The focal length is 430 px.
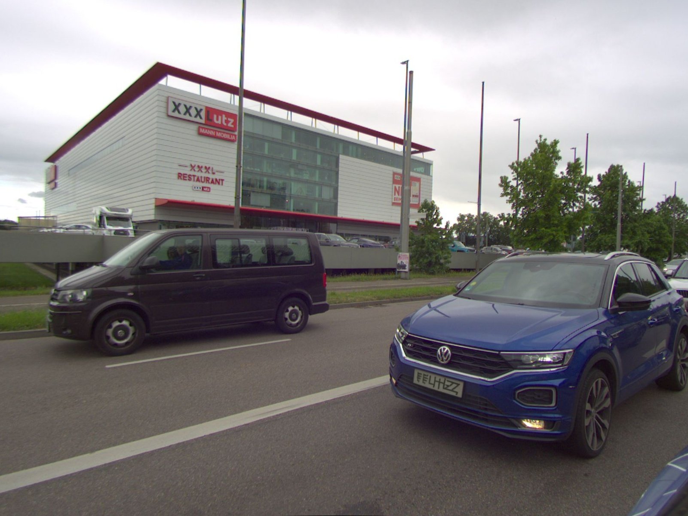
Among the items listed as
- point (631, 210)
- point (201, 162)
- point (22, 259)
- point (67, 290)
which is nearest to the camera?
point (67, 290)

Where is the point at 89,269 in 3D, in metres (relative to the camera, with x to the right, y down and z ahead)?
(-4.04, 0.18, 6.71)

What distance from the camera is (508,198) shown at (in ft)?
115

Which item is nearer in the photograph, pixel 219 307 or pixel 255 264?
pixel 219 307

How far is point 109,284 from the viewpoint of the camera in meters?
6.25

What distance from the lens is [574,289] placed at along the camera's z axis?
15.6 ft

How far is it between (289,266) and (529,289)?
4.33 meters

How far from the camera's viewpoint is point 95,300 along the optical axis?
612 cm

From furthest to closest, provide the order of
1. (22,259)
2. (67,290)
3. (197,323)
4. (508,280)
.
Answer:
(22,259)
(197,323)
(67,290)
(508,280)

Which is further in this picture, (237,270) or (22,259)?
(22,259)

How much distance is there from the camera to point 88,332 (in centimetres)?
606

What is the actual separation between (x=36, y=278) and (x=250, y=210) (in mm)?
44437

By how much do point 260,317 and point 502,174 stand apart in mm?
31043

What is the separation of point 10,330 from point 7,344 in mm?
769

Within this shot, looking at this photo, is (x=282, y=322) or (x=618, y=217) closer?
(x=282, y=322)

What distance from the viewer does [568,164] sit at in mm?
32270

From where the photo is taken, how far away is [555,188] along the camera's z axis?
106 ft

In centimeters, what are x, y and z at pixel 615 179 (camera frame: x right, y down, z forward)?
(2732, -763, 4327)

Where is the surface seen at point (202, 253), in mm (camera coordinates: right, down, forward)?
(-2391, -69, 7157)

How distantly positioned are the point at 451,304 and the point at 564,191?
1316 inches

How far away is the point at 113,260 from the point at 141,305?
1.81 metres

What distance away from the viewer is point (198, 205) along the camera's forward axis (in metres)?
67.9

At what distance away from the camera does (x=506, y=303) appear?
3860mm
